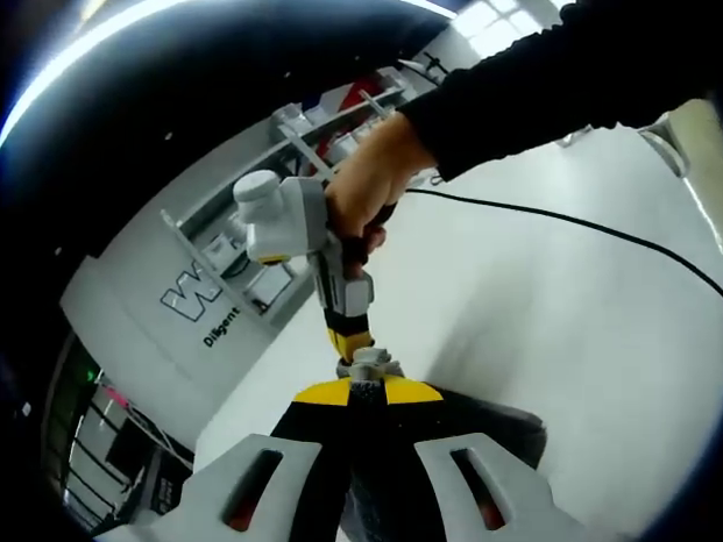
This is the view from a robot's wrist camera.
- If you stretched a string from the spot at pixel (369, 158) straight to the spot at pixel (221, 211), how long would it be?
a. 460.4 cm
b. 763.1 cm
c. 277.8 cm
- c.
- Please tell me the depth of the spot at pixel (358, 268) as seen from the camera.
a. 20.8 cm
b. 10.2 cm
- a.
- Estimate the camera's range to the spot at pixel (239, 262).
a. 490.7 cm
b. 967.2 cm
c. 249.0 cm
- c.
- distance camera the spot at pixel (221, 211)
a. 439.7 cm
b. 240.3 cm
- b.
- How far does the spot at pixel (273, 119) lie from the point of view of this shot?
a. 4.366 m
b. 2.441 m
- b.
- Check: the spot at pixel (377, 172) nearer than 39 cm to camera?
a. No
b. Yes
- b.
